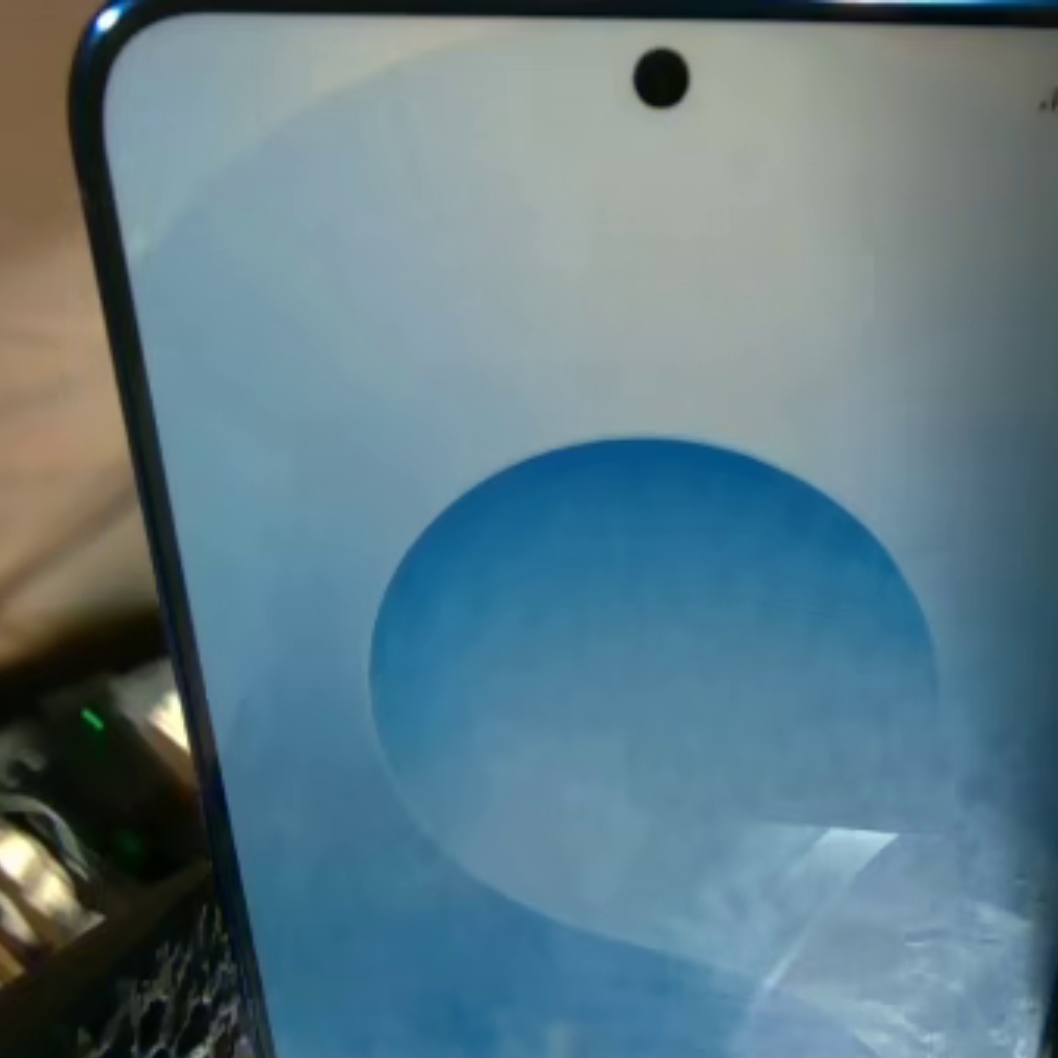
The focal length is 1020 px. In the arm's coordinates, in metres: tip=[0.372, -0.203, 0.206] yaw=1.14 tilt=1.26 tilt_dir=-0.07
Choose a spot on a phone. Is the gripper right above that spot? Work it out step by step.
Phone: pixel (678, 323)
Where the gripper would land: (653, 921)
Error right in the picture ~ 0.038 m
Error up in the picture ~ 0.027 m
Picture right, in the arm's axes = (cos(yaw), sin(yaw)) = (cos(1.14), sin(1.14)) = (0.418, 0.909)
Picture up, in the arm's axes = (-sin(yaw), cos(yaw)) = (-0.909, 0.418)
Move = error right * picture right + error up * picture up = 0.038 * (0.418, 0.909) + 0.027 * (-0.909, 0.418) = (-0.009, 0.046) m
Target = tip + move = (0.372, -0.203) + (-0.009, 0.046) = (0.363, -0.157) m
Length of the move = sqrt((-0.009)**2 + 0.046**2) = 0.047 m
Lined up (within 0.02 m)? 0.047 >= 0.02, so no
